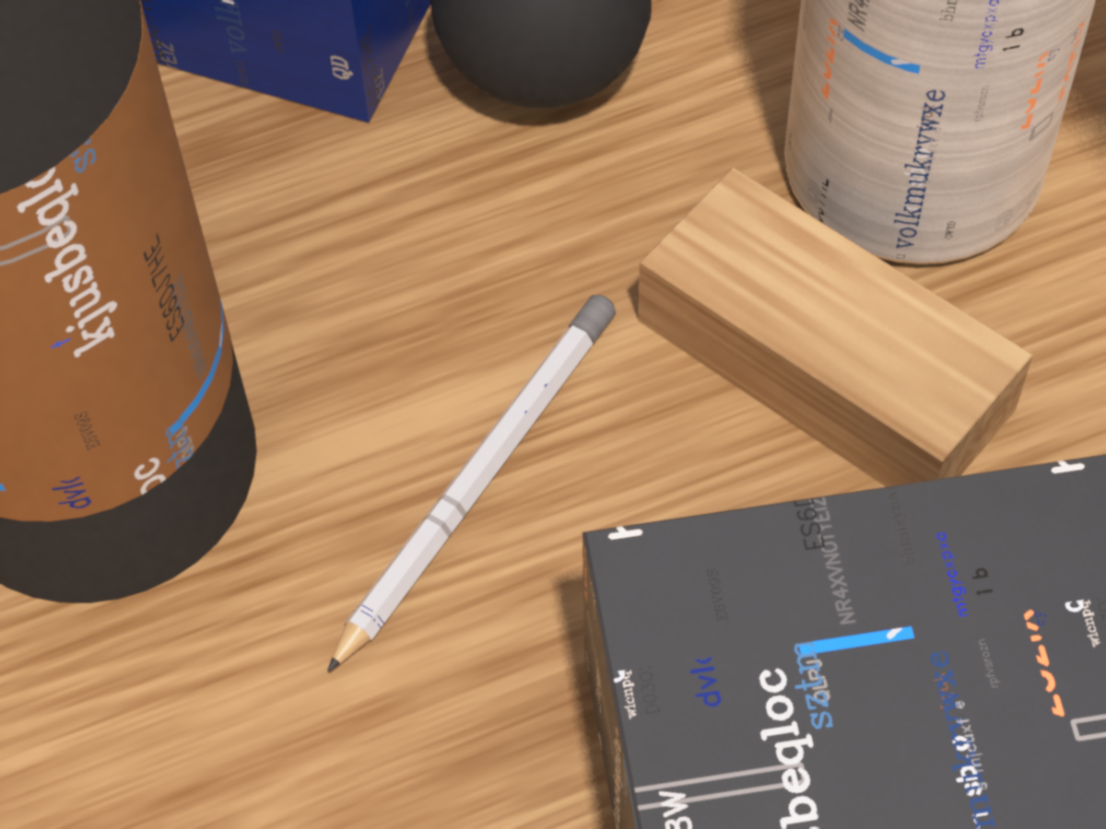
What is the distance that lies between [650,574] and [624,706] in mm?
29

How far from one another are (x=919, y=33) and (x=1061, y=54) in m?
0.038

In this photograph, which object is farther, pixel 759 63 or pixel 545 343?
pixel 759 63

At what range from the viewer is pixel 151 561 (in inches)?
19.37

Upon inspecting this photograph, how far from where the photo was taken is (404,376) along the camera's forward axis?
53.0cm

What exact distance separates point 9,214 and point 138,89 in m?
0.033

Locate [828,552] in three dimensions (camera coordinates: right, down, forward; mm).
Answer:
(55, 27, 433)

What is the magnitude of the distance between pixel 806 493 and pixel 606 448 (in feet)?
0.159

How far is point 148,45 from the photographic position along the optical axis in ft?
1.307

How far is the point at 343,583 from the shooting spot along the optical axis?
50.1 cm

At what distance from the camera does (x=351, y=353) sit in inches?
21.02

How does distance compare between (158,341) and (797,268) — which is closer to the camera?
(158,341)

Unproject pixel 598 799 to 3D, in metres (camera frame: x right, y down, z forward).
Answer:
(0.010, 0.084, 0.473)

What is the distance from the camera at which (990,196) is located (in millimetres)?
520

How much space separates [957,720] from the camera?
414 mm

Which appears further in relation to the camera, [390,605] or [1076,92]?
[1076,92]

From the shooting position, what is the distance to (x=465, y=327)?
1.762ft

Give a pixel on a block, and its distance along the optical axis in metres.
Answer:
(829, 335), 0.503 metres
